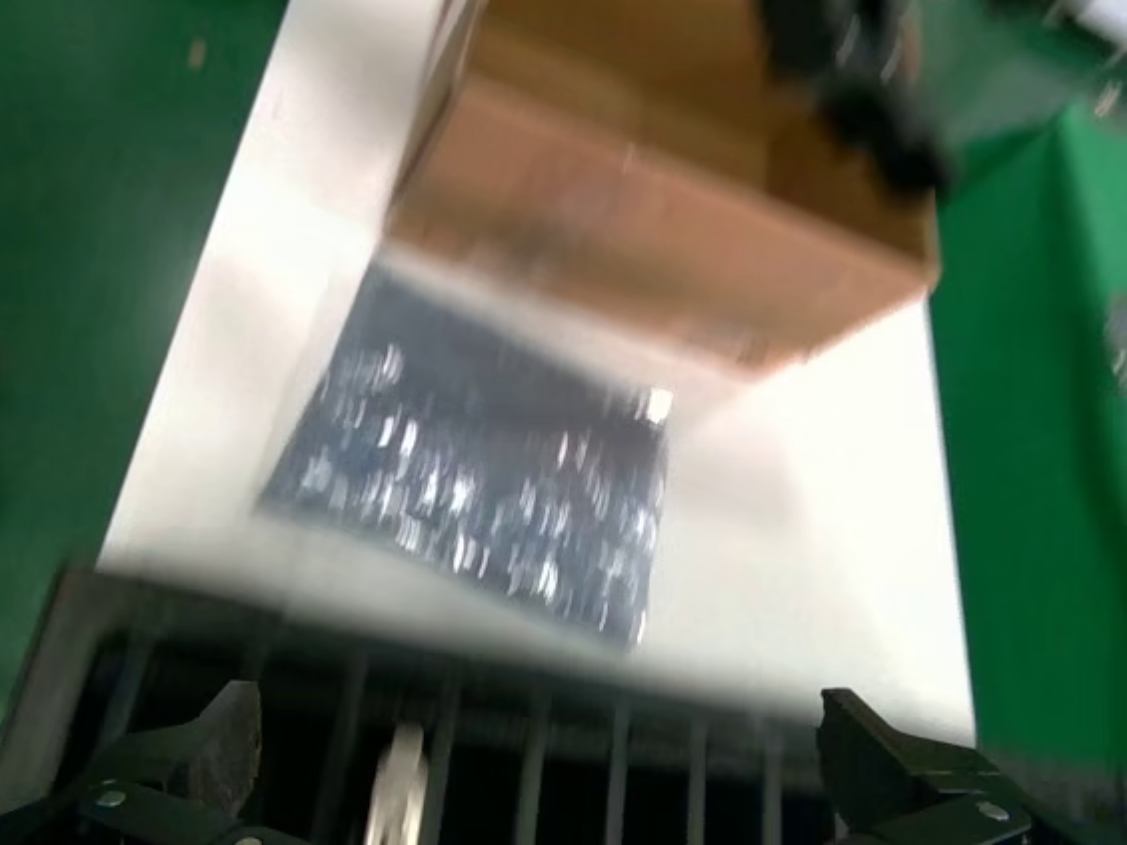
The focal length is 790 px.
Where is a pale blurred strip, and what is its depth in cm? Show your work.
Pixel: (386, 788)
Edges: (373, 781), (429, 787)
Size in pixels = √((429 - 373)² + (787 - 781)²) = 56 px
Physical size ≈ 2.1 cm
Depth = focal length × physical size / size in pixels = 790 × 2.1 / 56 = 29.6 cm
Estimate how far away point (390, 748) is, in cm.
30.3
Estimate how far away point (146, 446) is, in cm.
41.9
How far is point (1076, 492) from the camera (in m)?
0.806
